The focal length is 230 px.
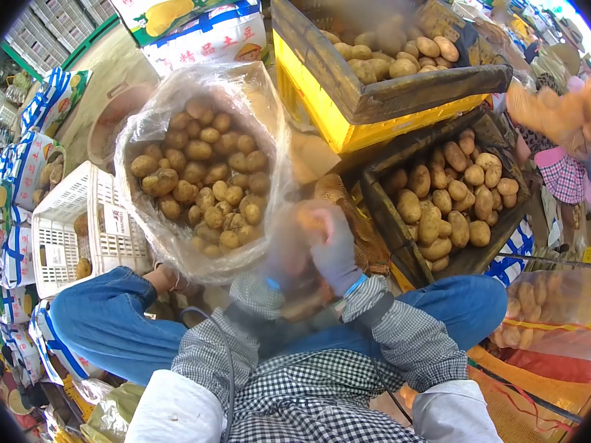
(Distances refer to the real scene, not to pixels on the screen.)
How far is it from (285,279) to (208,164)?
501 mm

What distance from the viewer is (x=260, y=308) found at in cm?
31.9

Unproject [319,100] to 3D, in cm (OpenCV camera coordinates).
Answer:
(5.7, -28.9, 48.7)

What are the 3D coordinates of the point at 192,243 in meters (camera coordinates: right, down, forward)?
(-0.307, 0.065, 0.624)

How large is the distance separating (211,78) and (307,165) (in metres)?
0.352

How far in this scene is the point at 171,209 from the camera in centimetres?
58.7

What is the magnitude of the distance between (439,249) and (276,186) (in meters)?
0.509

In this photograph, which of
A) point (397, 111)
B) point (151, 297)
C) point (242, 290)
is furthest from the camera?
point (151, 297)

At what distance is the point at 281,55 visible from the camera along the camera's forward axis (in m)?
0.522

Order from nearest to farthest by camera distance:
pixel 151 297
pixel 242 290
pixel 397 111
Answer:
pixel 242 290
pixel 397 111
pixel 151 297

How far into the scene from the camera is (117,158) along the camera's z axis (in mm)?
455

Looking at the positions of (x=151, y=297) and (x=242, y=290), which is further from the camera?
(x=151, y=297)

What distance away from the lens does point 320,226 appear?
1.139ft

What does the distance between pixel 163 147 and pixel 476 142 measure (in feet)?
3.741

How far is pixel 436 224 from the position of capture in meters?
0.535

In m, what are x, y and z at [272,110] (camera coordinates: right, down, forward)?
(-0.056, -0.269, 0.504)

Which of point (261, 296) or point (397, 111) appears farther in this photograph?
point (397, 111)

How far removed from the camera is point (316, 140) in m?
0.547

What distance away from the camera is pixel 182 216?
667mm

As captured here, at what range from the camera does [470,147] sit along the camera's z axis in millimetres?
589

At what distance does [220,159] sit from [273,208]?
374mm

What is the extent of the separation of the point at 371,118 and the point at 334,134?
125mm

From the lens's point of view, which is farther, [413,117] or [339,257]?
[413,117]
